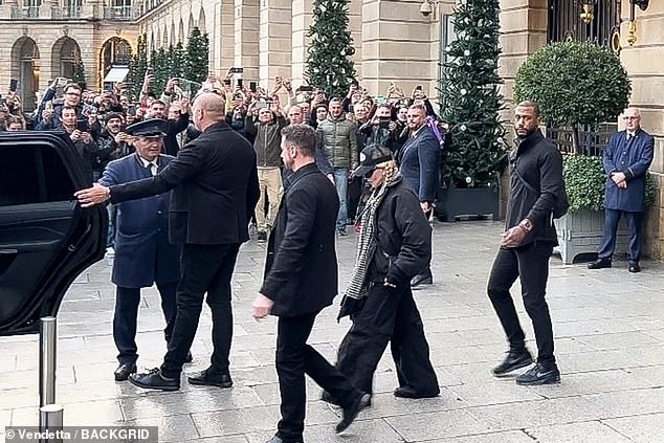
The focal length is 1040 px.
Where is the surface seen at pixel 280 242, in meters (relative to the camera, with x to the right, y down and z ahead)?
(-0.29, 0.12, 5.82)

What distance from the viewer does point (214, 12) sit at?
39.6 m

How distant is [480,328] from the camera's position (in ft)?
28.4

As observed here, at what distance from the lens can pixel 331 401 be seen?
241 inches

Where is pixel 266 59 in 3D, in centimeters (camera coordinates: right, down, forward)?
(-182, -452, 2884)

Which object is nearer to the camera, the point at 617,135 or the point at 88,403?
the point at 88,403

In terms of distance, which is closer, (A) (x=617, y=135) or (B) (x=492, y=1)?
(A) (x=617, y=135)

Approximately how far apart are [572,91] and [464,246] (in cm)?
271

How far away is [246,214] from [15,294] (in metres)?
2.26

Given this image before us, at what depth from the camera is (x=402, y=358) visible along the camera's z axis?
21.9 feet

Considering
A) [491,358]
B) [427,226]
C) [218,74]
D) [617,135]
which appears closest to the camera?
[427,226]

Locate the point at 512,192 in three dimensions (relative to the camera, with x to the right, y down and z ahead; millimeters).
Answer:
(1243, -202, 7121)

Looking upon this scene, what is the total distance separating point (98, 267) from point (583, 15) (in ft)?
23.9

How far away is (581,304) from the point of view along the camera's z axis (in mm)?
9703

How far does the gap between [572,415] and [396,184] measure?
5.81 ft

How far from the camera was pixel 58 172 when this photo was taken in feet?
16.4

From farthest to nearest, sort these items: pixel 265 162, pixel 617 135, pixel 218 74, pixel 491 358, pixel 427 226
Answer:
pixel 218 74
pixel 265 162
pixel 617 135
pixel 491 358
pixel 427 226

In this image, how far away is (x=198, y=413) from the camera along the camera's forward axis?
6.38 meters

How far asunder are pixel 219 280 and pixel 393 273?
4.55 feet

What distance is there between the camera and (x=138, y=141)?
716 cm

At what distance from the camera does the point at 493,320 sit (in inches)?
352

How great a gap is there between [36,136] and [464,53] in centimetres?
1201

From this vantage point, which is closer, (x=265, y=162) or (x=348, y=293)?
(x=348, y=293)
